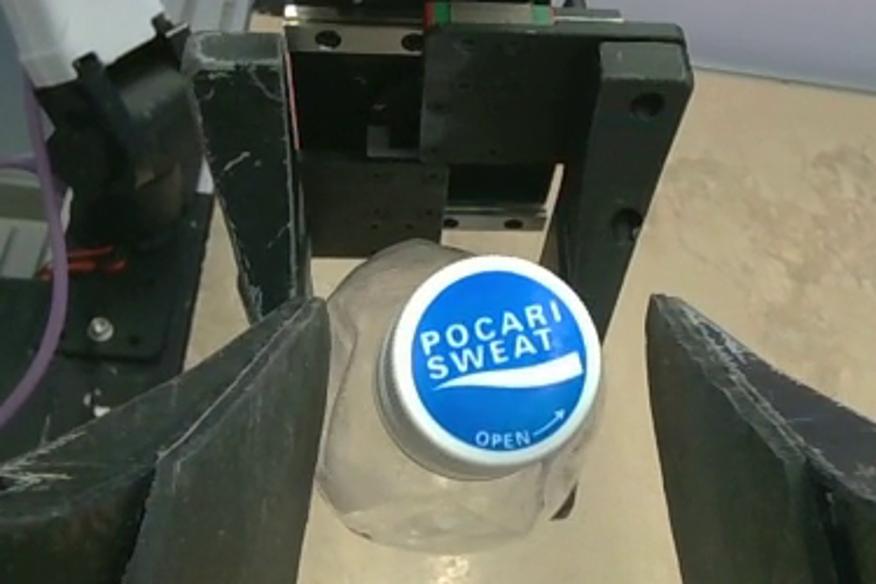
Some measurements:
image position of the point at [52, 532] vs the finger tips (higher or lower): lower
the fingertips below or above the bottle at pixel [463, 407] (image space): above
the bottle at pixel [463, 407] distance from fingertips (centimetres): 2.9
